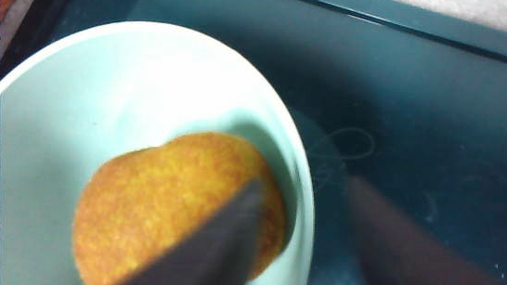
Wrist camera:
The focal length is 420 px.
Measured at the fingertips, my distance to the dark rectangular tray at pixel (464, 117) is 75 millimetres.
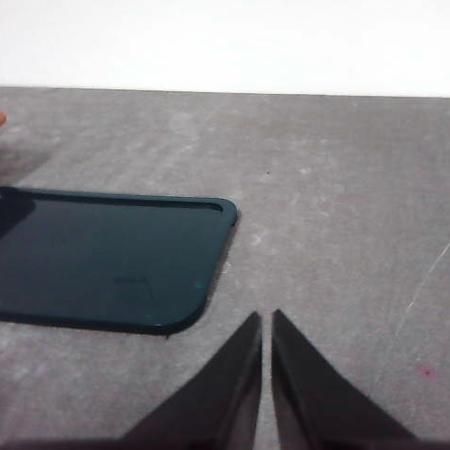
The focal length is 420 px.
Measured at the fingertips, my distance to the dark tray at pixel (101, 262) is 245 millimetres.
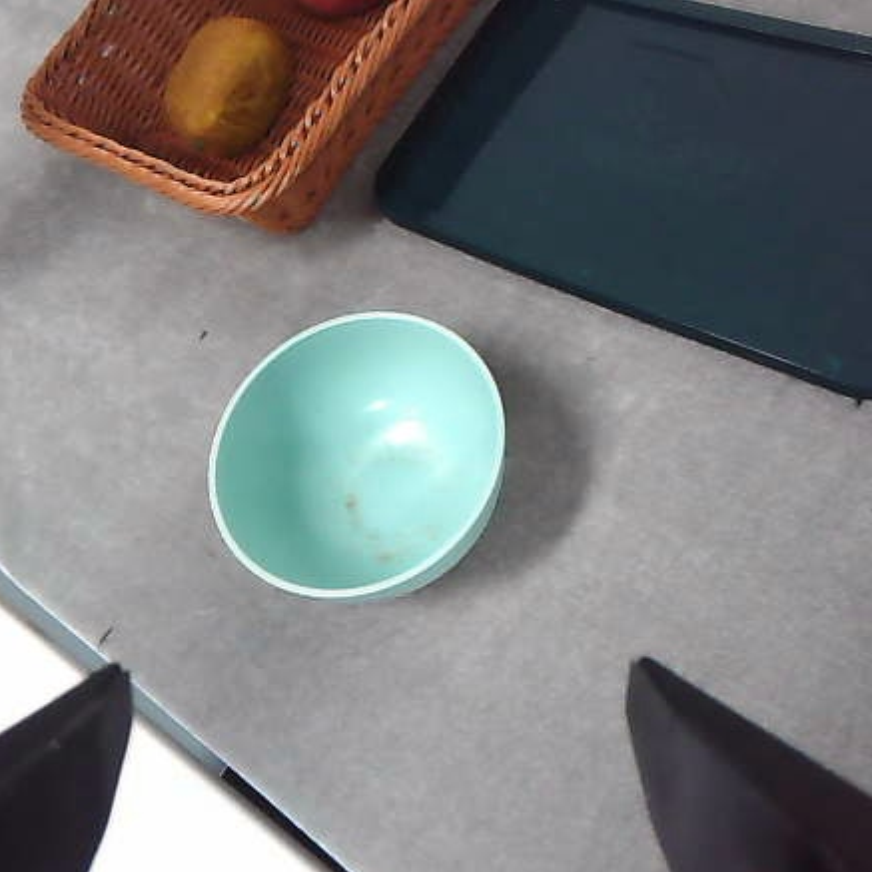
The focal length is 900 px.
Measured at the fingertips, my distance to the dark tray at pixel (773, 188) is 348 millimetres.
